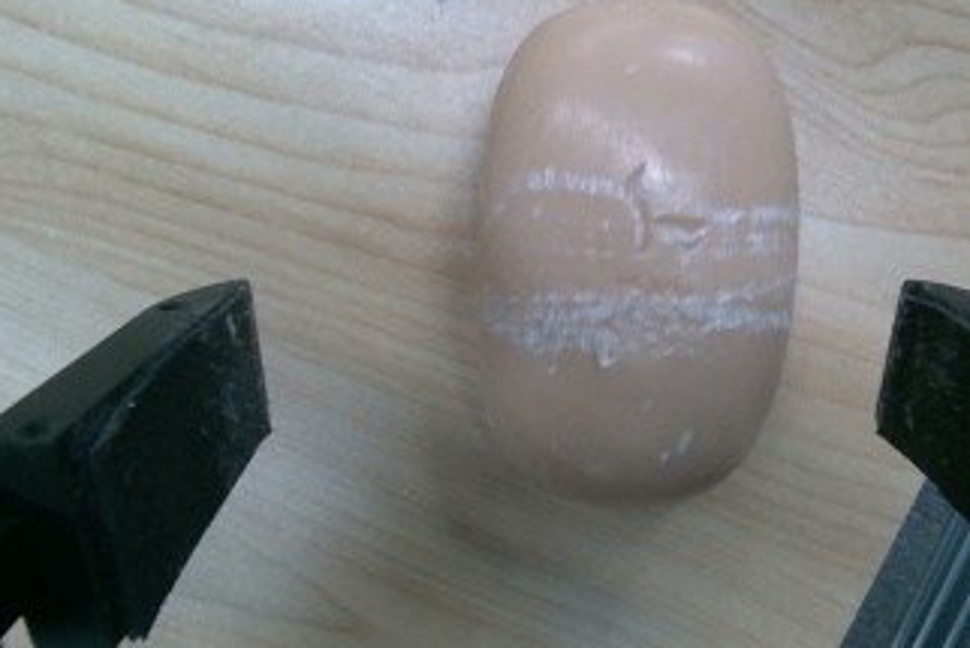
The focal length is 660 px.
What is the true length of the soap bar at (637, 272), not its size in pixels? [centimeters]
8.6

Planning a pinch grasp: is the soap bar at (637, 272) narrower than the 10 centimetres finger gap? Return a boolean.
true

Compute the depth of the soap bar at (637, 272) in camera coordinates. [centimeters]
10.7

